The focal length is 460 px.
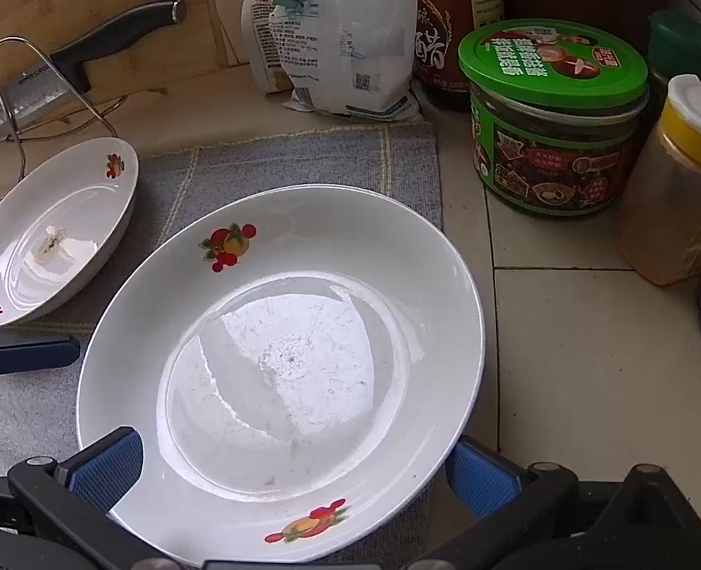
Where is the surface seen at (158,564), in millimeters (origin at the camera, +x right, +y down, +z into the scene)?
(-26, 38, 52)

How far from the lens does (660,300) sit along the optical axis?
20.2 cm

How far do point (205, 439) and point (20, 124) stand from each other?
378 mm

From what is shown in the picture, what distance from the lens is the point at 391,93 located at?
0.922ft

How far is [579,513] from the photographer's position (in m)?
0.080

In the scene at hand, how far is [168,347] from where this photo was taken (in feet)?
0.658

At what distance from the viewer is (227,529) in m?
0.141

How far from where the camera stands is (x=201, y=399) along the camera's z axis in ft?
0.613

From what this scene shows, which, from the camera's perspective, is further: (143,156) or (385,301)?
(143,156)

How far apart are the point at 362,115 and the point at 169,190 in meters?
0.147

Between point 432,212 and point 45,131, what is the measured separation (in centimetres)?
46.7

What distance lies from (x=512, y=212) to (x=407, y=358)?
0.400 feet

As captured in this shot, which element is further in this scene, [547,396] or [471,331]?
[547,396]

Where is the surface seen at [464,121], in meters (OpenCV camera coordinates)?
(0.079, -0.111, 0.300)

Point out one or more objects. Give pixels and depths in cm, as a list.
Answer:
- knife (78, 64): 30.1 cm
- table (563, 367): 19.6 cm

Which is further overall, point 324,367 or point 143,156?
point 143,156

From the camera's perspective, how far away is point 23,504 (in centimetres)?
6.4

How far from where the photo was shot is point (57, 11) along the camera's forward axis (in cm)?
28.3
